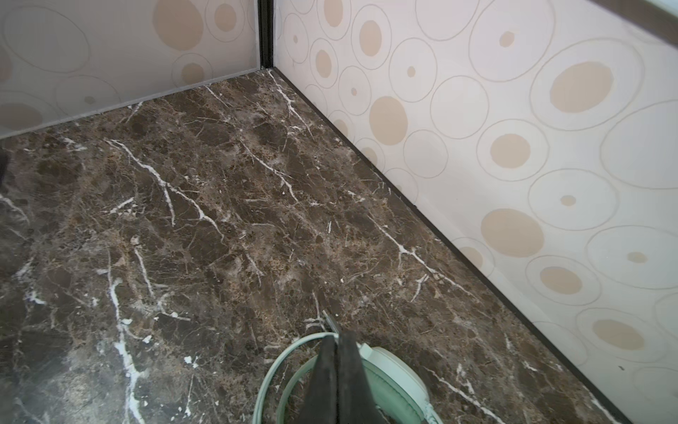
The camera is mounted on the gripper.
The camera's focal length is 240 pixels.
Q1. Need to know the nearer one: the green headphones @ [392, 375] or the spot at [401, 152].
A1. The green headphones @ [392, 375] is nearer the lens.

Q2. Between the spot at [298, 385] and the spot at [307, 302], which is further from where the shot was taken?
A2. The spot at [307, 302] sits farther back.

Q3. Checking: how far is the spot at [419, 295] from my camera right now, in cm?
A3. About 45.9 centimeters from the camera.

